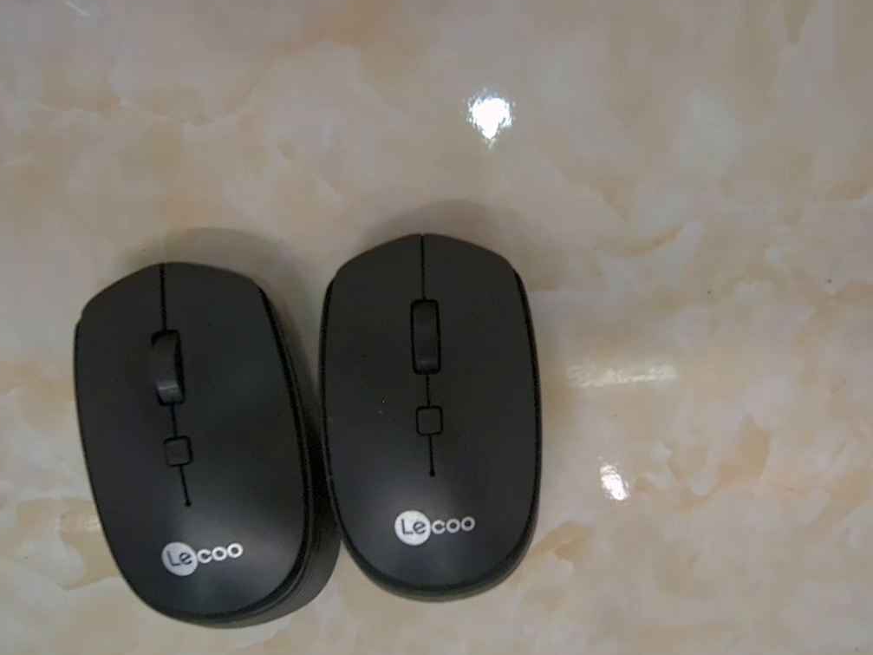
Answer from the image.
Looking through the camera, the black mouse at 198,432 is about 14 cm away.
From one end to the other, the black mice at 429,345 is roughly 9 cm.
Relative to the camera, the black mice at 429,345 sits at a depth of 14 cm.
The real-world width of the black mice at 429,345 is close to 5 cm.
